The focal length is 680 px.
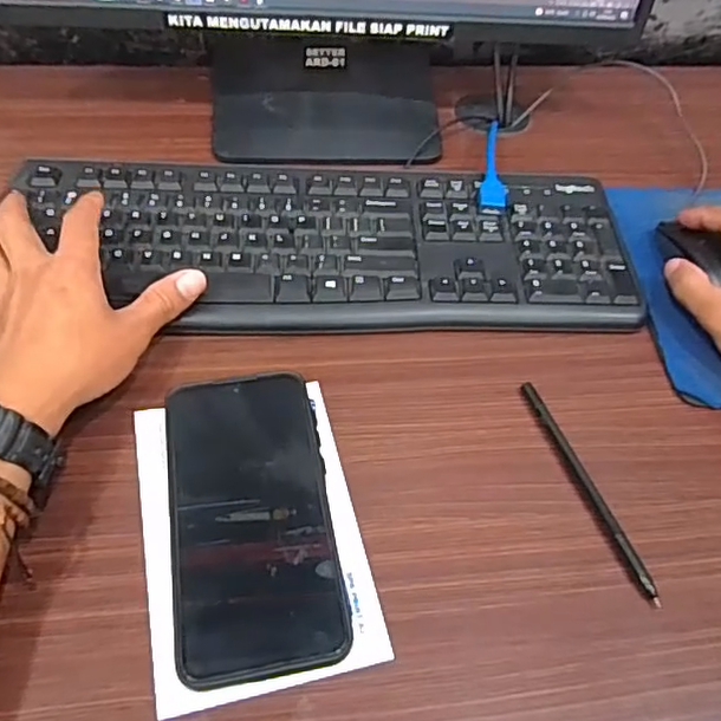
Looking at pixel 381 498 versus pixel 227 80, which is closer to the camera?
pixel 381 498

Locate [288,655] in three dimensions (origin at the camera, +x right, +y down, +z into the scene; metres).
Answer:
(-0.032, 0.132, 0.305)

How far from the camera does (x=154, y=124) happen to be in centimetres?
57.1

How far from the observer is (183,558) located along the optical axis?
327mm

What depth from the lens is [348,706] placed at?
1.001 ft

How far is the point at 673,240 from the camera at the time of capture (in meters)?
0.478

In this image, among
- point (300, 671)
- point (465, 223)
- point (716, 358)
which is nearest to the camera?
point (300, 671)

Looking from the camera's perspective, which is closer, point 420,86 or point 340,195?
point 340,195

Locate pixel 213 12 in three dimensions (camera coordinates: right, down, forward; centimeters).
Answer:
(-11.1, -26.3, 51.4)

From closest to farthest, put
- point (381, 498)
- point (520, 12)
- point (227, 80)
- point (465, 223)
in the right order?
1. point (381, 498)
2. point (465, 223)
3. point (520, 12)
4. point (227, 80)

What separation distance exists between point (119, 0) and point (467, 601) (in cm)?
48.1

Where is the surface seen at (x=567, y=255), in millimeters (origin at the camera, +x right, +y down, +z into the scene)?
(143, -72, 469)

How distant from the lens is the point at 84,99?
1.931 feet

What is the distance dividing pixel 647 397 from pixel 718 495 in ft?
0.230

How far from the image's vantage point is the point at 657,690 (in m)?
0.319

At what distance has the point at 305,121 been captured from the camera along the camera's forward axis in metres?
0.569

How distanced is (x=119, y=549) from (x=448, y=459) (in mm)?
182

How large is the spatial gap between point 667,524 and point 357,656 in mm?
185

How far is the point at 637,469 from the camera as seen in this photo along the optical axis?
1.276ft

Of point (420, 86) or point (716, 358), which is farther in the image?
point (420, 86)

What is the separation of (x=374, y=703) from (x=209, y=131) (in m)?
0.451

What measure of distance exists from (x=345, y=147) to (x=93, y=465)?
1.061 ft

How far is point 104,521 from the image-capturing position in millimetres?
352
